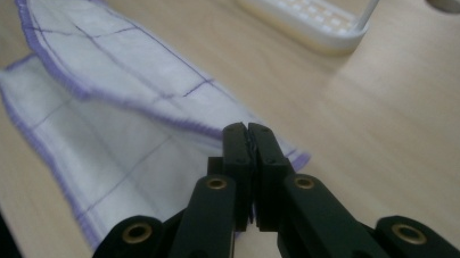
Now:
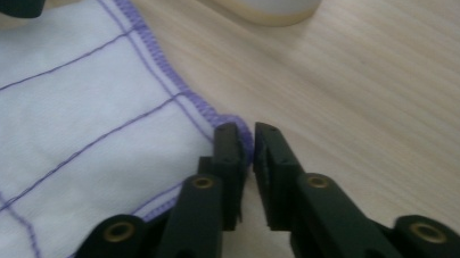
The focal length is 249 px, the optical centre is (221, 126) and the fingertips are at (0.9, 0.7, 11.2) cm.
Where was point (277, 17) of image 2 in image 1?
[333, 50]
